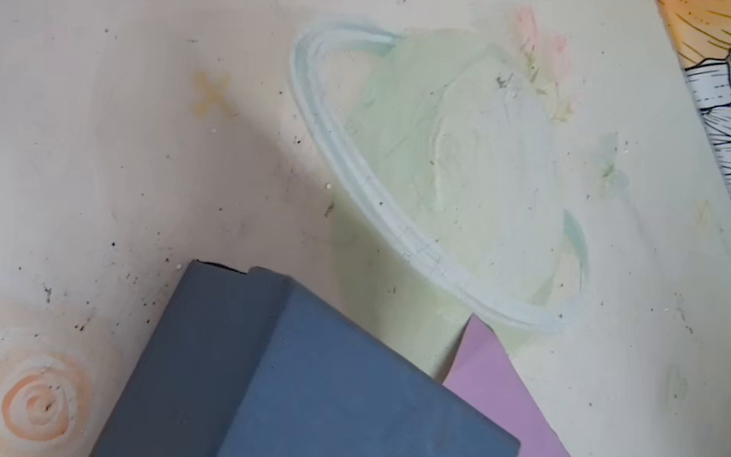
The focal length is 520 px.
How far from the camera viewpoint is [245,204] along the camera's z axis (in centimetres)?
22.8

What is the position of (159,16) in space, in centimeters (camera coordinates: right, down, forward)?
(-8.3, -8.0, 19.5)

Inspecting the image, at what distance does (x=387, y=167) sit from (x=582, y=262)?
0.192 m

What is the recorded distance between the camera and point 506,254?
35.8 centimetres

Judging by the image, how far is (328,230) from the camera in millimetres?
261

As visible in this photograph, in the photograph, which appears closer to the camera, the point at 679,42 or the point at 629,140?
the point at 629,140

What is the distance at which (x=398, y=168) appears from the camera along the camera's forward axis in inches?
11.47

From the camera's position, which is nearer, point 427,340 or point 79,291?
point 79,291

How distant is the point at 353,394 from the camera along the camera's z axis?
173 mm

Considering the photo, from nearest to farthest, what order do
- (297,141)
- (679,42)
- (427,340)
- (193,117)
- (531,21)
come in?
(193,117) → (297,141) → (427,340) → (531,21) → (679,42)

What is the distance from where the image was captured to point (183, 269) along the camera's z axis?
0.209 metres

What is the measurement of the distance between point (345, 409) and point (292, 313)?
3.6 cm

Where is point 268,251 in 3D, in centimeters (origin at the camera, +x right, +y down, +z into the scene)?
(-4.6, 0.9, 23.8)

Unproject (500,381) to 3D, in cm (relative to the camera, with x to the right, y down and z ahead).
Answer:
(7.5, 8.5, 35.5)

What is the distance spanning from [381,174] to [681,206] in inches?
13.05

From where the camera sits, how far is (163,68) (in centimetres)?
19.8

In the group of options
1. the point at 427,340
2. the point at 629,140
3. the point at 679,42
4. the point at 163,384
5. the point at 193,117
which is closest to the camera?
the point at 163,384

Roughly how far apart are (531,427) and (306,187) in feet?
0.746

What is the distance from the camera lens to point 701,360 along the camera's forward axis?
55.0 cm

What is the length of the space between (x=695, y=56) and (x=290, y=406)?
51.6cm

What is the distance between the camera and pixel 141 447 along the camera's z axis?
0.545ft

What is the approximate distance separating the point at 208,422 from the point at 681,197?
1.549 feet

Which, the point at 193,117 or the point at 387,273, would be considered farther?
the point at 387,273
